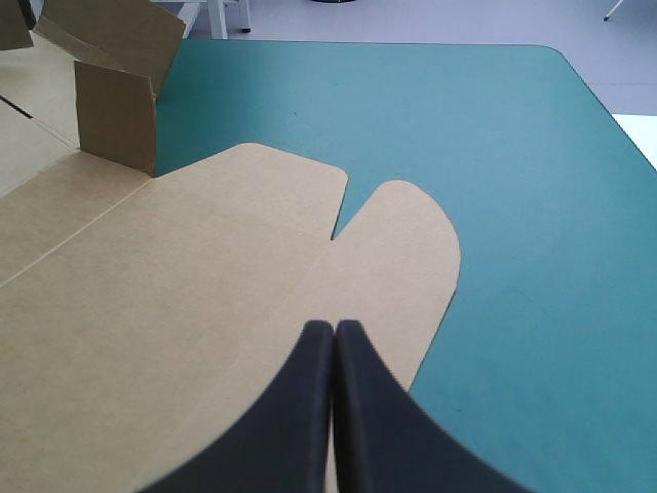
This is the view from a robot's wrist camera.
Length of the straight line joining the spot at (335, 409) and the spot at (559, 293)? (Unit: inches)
It comes to 12.2 in.
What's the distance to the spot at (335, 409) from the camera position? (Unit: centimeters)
I'd estimate 10.3 cm.
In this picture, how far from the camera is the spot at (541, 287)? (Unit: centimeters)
Estimated at 37.0 cm.
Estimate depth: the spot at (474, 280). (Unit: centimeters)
37.2 cm, roughly.
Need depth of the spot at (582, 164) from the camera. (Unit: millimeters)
Maybe 493 mm.
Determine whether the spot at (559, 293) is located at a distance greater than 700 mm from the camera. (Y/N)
N.
